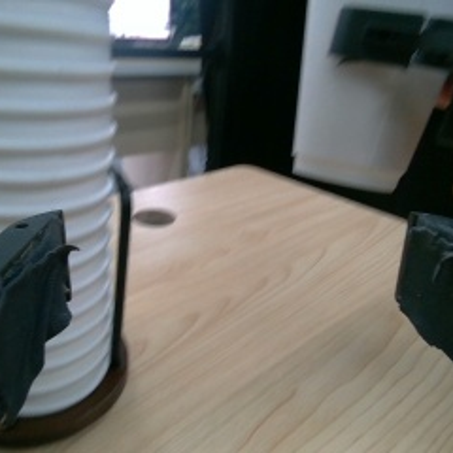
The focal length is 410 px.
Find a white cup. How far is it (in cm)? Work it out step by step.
Pixel: (367, 100)
Edges: (300, 82), (437, 97)
Size in pixels = sqrt((437 - 300)**2 + (97 - 82)**2) = 138 px
Physical size ~ 6.9 cm
Depth = focal length * physical size / size in pixels = 410 * 6.9 / 138 = 20.5 cm
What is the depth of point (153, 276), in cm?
36.4
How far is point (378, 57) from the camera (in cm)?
19.0
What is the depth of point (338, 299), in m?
0.349
